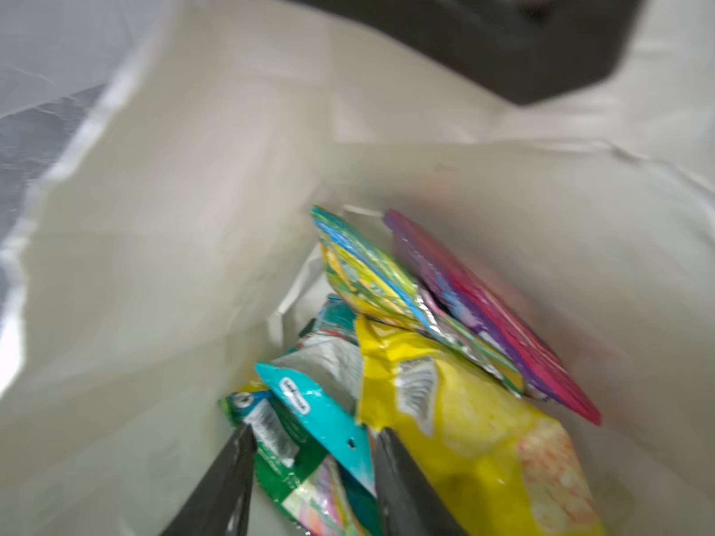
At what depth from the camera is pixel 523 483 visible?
0.116 metres

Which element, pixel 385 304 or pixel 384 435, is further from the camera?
pixel 385 304

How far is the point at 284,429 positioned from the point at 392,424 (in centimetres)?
7.4

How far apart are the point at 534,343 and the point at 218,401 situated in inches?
6.73

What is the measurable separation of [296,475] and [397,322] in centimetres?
9.5

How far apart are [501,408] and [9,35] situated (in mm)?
655

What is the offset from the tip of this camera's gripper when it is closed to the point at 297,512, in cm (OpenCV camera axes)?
(-2.0, 6.9, 6.0)

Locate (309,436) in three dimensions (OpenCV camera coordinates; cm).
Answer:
(-2.9, 9.1, 17.1)

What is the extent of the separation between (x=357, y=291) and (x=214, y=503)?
0.121 meters

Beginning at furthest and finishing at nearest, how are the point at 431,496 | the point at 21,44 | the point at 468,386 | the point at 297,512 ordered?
the point at 21,44 > the point at 297,512 > the point at 468,386 > the point at 431,496

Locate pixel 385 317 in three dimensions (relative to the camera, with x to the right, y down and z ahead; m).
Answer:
(0.014, 0.025, 0.166)

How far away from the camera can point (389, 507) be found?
0.081m

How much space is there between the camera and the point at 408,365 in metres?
0.143

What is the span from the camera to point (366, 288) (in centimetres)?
16.5

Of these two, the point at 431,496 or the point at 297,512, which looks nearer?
the point at 431,496

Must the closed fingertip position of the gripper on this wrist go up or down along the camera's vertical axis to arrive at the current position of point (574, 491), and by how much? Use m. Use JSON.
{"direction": "down", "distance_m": 0.023}

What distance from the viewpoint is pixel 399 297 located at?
0.499 feet

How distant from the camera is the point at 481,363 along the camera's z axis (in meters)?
0.140

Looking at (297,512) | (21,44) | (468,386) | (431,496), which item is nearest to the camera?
(431,496)

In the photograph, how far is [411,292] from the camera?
0.487 ft

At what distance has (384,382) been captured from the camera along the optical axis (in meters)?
0.143

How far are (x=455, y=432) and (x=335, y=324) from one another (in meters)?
0.102

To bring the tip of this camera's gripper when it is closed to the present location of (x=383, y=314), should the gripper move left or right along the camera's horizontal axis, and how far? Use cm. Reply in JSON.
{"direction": "right", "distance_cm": 2.5}

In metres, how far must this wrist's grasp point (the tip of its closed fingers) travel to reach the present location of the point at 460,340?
0.078

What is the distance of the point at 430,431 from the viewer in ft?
0.417

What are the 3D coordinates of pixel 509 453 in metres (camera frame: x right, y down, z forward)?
(0.056, 0.065, 0.121)

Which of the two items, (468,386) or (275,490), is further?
(275,490)
